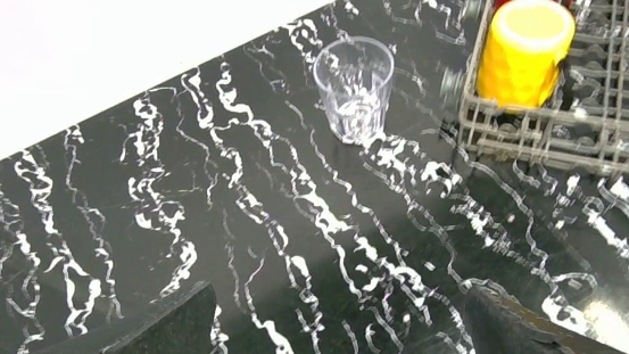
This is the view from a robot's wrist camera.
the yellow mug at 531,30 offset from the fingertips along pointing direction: 0.368 m
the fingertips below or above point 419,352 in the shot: Above
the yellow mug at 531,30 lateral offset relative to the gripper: Right: 0.188 m
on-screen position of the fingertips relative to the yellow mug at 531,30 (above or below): Below
